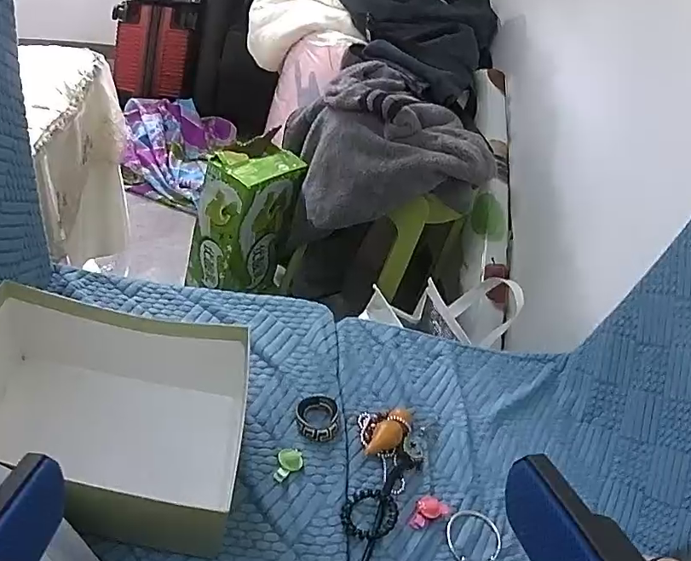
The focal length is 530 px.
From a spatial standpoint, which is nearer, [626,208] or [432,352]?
[432,352]

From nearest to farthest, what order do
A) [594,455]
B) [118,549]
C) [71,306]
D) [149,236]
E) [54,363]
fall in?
1. [118,549]
2. [71,306]
3. [54,363]
4. [594,455]
5. [149,236]

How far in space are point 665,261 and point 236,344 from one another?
1.757 ft

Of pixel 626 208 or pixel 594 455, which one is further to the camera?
pixel 626 208

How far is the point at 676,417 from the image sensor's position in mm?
519

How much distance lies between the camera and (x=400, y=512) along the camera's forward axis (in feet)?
1.54

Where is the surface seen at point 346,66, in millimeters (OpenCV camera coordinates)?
(10, -449, 1038)

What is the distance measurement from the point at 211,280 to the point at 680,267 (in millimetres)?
867

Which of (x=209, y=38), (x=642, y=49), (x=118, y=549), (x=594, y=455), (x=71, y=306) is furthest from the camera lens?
(x=209, y=38)

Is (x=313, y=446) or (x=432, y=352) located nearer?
(x=313, y=446)

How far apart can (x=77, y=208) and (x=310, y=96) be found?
0.60 metres

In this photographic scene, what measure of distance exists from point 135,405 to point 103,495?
175 mm

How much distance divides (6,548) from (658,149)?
870 millimetres

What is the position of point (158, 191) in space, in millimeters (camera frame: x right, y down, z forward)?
(-506, -249, 1350)

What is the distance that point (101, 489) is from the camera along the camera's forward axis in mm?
296

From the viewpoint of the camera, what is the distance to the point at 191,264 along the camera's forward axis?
1091 mm

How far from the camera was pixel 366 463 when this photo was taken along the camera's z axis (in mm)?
499

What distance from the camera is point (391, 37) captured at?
3.352ft

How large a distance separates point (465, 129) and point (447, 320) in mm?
374

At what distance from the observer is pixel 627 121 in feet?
2.50

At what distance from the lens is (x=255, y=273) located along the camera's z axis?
44.85 inches

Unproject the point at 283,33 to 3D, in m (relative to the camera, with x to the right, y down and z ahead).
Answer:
(-0.138, -0.609, 1.180)

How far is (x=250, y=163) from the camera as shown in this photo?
0.97 metres
